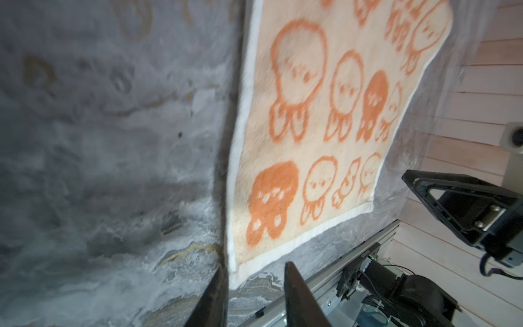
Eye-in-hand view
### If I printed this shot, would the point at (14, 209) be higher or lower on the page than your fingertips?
higher

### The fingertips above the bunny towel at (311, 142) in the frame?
no

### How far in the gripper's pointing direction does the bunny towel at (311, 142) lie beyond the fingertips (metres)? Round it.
0.07

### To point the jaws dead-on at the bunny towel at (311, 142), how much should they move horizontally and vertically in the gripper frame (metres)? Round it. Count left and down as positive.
(-0.04, -0.04)

